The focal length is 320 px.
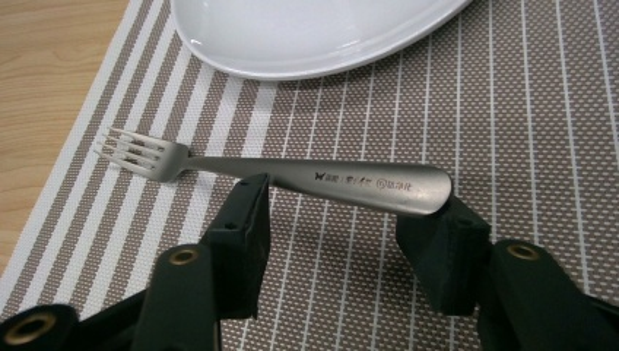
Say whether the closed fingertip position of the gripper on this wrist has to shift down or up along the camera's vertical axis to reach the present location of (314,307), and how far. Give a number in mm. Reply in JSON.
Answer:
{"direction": "down", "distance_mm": 45}

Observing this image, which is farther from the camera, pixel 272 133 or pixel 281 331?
pixel 272 133

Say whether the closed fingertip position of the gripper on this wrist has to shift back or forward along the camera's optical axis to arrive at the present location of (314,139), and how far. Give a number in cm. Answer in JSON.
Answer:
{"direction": "forward", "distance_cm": 3.9}

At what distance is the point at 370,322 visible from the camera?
0.116 m

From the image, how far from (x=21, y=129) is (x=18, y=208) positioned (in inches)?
2.71

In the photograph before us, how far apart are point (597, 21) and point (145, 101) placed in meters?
0.234

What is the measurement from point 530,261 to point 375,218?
2.70 inches

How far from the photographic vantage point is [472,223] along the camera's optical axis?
68 mm

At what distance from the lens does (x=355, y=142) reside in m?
0.145

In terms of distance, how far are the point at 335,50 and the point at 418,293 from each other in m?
0.117

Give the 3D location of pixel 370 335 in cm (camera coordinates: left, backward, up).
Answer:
(-2.2, -11.5, -5.8)

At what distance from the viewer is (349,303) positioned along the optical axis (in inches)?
4.75

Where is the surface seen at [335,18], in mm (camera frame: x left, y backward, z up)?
(-14, -174, 86)

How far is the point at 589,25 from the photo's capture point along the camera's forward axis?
0.131m

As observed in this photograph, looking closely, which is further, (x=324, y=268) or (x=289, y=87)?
(x=289, y=87)

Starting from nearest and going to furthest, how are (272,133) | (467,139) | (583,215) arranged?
(583,215)
(467,139)
(272,133)

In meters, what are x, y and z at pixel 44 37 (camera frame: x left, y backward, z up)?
(0.229, -0.273, 0.119)

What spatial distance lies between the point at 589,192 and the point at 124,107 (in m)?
0.242

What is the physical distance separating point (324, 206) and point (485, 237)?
77 millimetres

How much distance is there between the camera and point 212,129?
174mm

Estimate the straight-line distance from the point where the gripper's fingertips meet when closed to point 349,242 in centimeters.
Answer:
2.8

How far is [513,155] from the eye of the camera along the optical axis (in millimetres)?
122

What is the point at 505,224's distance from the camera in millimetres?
115

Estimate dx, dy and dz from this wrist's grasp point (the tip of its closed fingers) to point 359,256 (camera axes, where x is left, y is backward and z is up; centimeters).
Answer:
(-1.1, -1.3, -2.6)

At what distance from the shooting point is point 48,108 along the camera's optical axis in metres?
0.232

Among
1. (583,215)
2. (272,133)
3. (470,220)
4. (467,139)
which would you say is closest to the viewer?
(470,220)

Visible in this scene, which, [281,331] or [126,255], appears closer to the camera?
[281,331]
